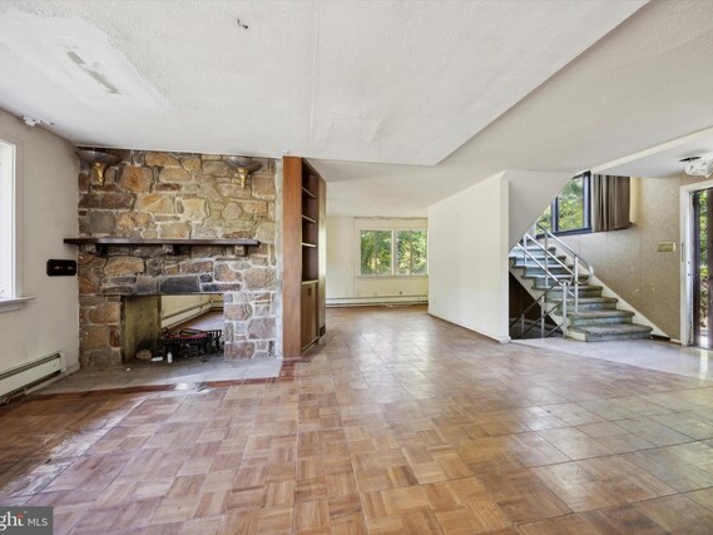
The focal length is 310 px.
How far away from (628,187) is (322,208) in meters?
4.89

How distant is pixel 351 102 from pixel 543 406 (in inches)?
111

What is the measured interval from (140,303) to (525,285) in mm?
6073

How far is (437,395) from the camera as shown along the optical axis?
8.76 feet

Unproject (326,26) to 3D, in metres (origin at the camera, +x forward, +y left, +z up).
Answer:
(1.65, 0.15, 1.26)

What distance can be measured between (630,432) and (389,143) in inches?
120

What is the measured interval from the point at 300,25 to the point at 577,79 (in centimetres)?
187

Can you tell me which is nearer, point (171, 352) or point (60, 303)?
point (60, 303)

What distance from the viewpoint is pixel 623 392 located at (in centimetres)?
265

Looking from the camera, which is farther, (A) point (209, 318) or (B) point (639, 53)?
(A) point (209, 318)

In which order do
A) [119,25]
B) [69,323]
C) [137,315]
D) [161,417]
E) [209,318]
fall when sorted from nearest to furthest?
[119,25]
[161,417]
[69,323]
[137,315]
[209,318]

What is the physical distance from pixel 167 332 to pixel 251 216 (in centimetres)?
231

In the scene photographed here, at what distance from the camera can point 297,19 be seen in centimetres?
160

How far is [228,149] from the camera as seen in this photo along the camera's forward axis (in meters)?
3.55

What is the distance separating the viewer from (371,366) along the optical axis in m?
3.47

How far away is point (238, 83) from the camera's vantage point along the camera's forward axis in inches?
86.6

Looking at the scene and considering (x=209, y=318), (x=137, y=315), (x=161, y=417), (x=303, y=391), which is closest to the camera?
(x=161, y=417)

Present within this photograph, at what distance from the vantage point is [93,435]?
7.06 ft

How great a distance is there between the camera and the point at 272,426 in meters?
2.20

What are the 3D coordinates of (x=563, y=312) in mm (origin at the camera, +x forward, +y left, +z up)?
(4802, -3255, -707)

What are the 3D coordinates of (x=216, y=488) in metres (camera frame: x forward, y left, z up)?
(1.60, 0.70, -1.11)

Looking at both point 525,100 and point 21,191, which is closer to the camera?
point 525,100

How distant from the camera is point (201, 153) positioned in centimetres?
370
